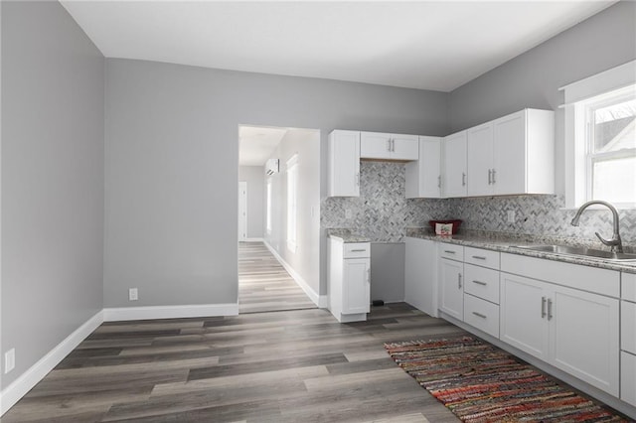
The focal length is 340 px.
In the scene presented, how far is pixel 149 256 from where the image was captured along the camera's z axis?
3615mm

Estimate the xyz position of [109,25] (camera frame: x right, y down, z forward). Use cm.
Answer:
(-179, -160, 291)

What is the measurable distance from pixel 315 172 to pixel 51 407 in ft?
10.6

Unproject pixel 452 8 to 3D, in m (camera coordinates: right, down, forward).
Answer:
(1.04, -1.57, 2.61)

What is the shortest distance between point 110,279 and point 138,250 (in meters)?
0.39

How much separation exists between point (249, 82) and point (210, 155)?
0.95 m

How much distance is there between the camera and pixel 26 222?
2174mm

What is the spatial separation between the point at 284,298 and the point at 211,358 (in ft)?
6.10

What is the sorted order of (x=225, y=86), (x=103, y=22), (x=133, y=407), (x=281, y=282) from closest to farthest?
(x=133, y=407), (x=103, y=22), (x=225, y=86), (x=281, y=282)

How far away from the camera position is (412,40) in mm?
3121

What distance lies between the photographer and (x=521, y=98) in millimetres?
3350

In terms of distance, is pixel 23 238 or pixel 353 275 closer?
pixel 23 238

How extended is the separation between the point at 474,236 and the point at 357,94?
7.13ft

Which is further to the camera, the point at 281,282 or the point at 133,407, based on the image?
the point at 281,282

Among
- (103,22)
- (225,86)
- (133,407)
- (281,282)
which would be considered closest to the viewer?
(133,407)

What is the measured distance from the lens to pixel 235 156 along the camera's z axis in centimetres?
381

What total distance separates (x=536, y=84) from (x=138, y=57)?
3.94 meters

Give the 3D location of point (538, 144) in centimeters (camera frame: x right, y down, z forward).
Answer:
(194, -59, 298)

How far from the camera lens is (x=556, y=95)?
3.00 metres

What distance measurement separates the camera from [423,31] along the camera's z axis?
296 centimetres

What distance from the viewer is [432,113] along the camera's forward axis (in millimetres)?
4441

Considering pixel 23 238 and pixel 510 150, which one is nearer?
pixel 23 238

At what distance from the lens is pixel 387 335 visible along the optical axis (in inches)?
127
